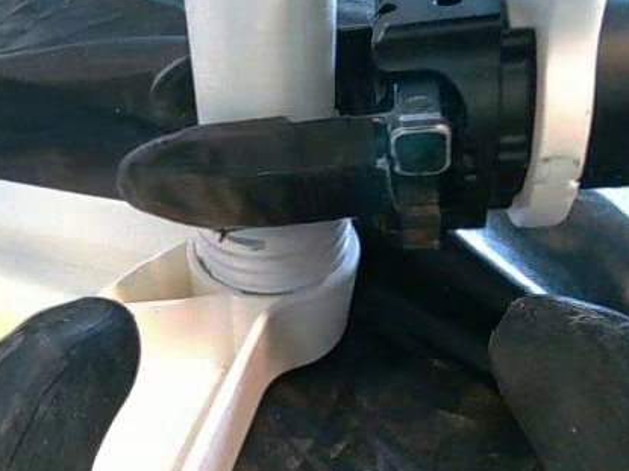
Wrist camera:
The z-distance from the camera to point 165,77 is 199 millimeters.
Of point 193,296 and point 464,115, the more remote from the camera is point 193,296.
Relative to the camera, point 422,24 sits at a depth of 146 millimeters.
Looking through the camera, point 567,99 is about 140 millimeters away.
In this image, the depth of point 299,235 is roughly 182 millimeters.
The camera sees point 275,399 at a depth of 197 millimeters.
